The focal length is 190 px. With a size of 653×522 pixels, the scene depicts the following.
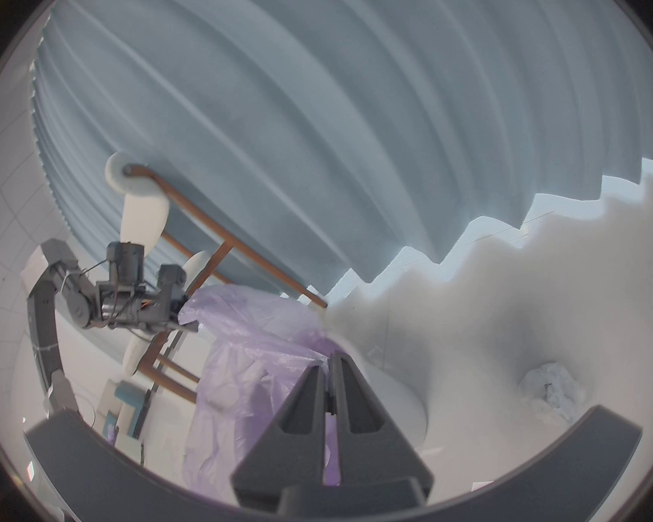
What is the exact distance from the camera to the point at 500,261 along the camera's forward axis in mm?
314

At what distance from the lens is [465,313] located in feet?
1.058

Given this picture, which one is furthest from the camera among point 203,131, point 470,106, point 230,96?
point 203,131

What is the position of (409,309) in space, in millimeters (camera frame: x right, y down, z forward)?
(199, 116, 428)

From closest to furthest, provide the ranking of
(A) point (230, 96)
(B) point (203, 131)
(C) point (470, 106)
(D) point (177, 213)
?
(C) point (470, 106)
(A) point (230, 96)
(B) point (203, 131)
(D) point (177, 213)

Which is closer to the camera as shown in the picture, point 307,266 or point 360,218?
point 360,218

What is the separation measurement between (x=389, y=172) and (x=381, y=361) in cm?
40.0

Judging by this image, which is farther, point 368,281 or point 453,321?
point 368,281

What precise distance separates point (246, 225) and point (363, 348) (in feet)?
1.521

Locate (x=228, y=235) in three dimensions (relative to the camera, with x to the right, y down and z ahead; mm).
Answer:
(-276, -71, 505)

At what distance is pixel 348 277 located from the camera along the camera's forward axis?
64.7 centimetres

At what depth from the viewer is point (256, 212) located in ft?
1.663

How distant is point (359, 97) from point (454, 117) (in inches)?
6.97

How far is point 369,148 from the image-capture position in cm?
30.3

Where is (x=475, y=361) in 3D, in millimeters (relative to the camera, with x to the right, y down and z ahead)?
(263, 179, 260)

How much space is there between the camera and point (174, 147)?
37.4 cm

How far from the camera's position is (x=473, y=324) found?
300 mm

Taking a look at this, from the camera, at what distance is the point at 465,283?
35.3 centimetres

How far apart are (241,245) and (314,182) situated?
281mm

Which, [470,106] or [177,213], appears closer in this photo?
[470,106]

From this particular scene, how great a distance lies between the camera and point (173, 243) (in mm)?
629

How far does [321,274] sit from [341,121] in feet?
1.473

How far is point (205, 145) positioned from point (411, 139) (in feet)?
1.584
